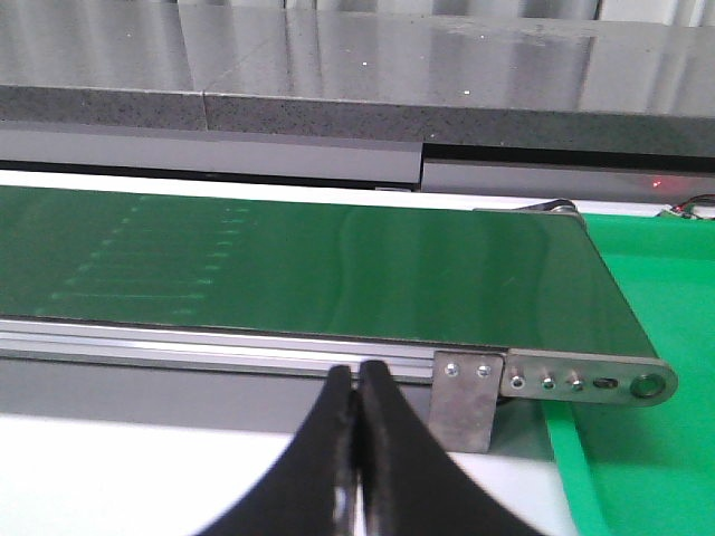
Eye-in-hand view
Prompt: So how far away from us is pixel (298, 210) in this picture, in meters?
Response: 0.392 m

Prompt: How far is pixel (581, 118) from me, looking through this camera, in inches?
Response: 20.7 in

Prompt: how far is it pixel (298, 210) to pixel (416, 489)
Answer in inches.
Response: 13.0 in

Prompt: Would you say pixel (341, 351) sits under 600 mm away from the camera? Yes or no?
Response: yes

